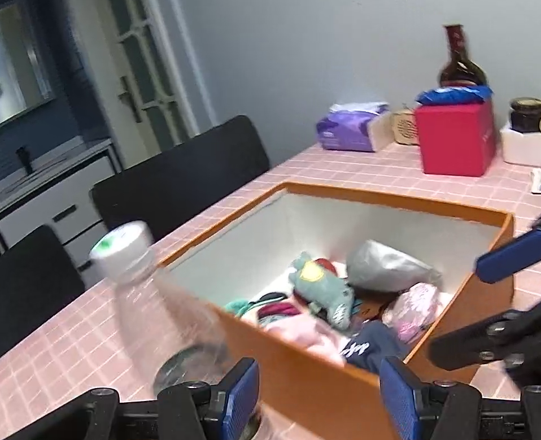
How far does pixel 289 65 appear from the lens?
1.050 m

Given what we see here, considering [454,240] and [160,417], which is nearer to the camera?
[160,417]

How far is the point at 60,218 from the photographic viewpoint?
1.948 meters

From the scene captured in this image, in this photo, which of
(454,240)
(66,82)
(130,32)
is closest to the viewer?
(454,240)

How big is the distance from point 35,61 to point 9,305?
2.102 metres

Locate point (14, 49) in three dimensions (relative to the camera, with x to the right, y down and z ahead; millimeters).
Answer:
(-1552, -1050, 2044)

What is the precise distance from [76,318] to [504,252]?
0.623 m

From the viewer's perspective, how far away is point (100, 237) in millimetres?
2112

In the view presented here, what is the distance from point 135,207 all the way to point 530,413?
866 millimetres

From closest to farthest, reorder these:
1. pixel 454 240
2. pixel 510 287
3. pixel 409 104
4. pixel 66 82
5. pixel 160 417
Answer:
pixel 160 417 → pixel 510 287 → pixel 454 240 → pixel 409 104 → pixel 66 82

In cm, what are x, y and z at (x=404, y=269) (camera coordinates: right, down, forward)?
(12.8, 4.6, 38.8)

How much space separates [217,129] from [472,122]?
1.890 ft

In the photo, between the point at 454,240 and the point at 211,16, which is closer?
the point at 454,240

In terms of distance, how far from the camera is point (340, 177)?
80.6 cm

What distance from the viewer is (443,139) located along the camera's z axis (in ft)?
2.161

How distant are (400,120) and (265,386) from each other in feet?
2.253

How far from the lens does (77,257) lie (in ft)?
6.684

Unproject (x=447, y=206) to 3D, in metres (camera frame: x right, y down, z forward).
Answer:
(0.165, -0.015, 0.373)

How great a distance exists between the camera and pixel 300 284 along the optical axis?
0.426 metres

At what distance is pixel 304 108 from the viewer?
1.094 metres

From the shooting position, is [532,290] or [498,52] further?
[498,52]

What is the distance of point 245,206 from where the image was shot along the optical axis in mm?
503

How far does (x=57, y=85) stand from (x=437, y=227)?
8.340 ft
